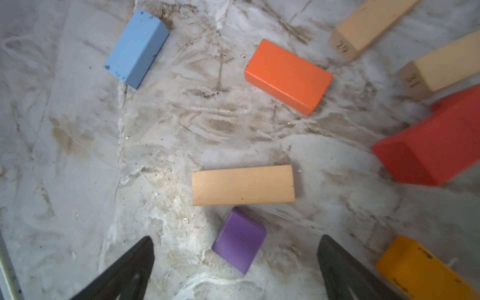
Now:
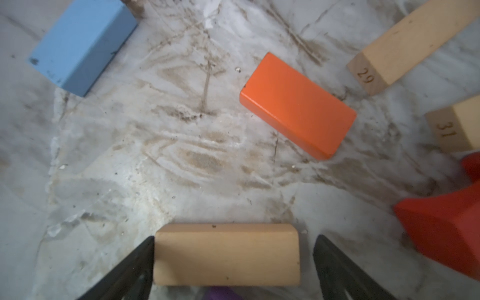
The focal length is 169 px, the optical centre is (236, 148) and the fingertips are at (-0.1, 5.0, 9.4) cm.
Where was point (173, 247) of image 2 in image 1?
[204, 181]
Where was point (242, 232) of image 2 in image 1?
[251, 168]
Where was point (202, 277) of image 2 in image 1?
[225, 199]
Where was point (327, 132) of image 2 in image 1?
[310, 91]
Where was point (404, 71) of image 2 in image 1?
[372, 38]
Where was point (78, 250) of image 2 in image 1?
[141, 192]
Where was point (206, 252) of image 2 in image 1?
[227, 183]
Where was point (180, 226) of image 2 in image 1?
[208, 170]
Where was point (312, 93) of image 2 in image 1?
[297, 65]
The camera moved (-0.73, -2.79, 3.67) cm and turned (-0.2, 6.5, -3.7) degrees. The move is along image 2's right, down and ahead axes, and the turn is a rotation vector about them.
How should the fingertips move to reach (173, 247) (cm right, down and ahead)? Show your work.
Same point in image 1: (204, 181)
Lens distortion: small
With the camera's turn undone = (204, 181) rotated by (0.2, -6.5, 3.7) degrees = (182, 179)
Parallax in y = 179 - 247 = -68 px
Pixels from centre = 179 - 148 = 31 px
Depth = (focal length × move down - pixels from centre × move ahead) / parallax = (169 × (-2.79) - 31 × 3.67) / (-68) = (-471.51 - 113.77) / (-68) = -585.28 / (-68) = 8.6 cm
Right of the camera ≈ -3.2 cm
Down from the camera ≈ 4.7 cm
Offset = (right, down, depth) - fingertips = (-3.2, 4.7, 8.6) - (-0.1, 5.0, 9.4) = (-3.1, -0.3, -0.8) cm
Between the fingers? maybe
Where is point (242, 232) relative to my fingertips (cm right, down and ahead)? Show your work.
Same point in image 1: (251, 168)
Lens distortion: small
With the camera's turn undone = (251, 168) rotated by (0.2, -6.5, 3.7) degrees = (231, 168)
Parallax in y = 168 - 232 = -64 px
Pixels from centre = 168 - 148 = 20 px
Depth = (focal length × move down - pixels from centre × move ahead) / parallax = (169 × (-2.79) - 20 × 3.67) / (-64) = (-471.51 - 73.4) / (-64) = -544.91 / (-64) = 8.5 cm
Right of the camera ≈ 0.3 cm
Down from the camera ≈ 4.0 cm
Offset = (right, down, depth) - fingertips = (0.3, 4.0, 8.5) - (-0.1, 5.0, 9.4) = (0.4, -1.0, -0.9) cm
Between the fingers? maybe
